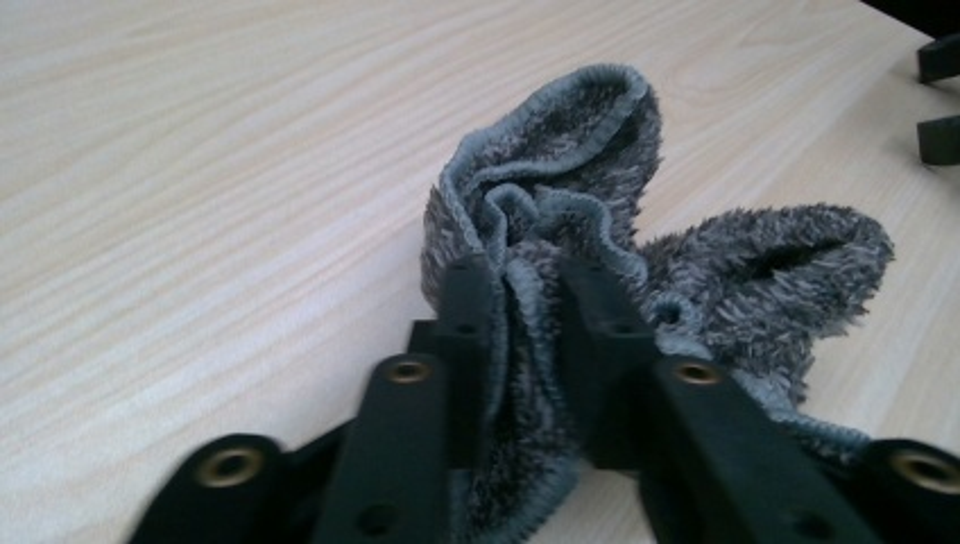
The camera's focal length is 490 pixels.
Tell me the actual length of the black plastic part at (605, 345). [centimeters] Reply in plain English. Based on the photo, the length of the black plastic part at (605, 345) is estimated at 4.2 cm.
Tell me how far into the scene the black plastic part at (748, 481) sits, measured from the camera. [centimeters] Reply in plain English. Seen from the camera, the black plastic part at (748, 481) lies at a depth of 6.2 cm.
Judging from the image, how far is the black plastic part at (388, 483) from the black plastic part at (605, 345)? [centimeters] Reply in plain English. In the real scene, the black plastic part at (388, 483) and the black plastic part at (605, 345) are separated by 4.7 cm, point to point.
